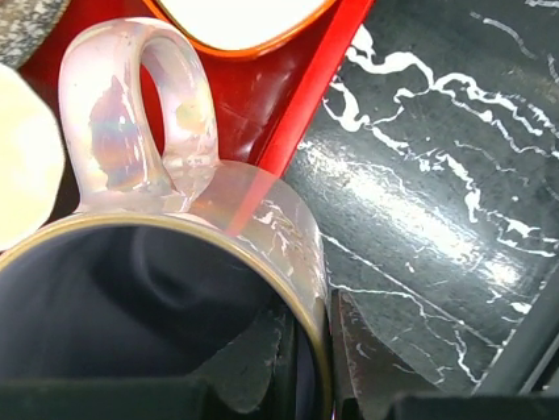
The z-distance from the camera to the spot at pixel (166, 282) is 17.6 centimeters.
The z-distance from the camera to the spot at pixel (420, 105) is 33.6 centimeters.
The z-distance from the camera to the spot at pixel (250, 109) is 33.2 centimeters.
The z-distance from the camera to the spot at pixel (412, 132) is 33.8 centimeters.
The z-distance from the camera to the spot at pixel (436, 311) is 34.6 centimeters.
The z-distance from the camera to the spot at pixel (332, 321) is 12.1 centimeters.
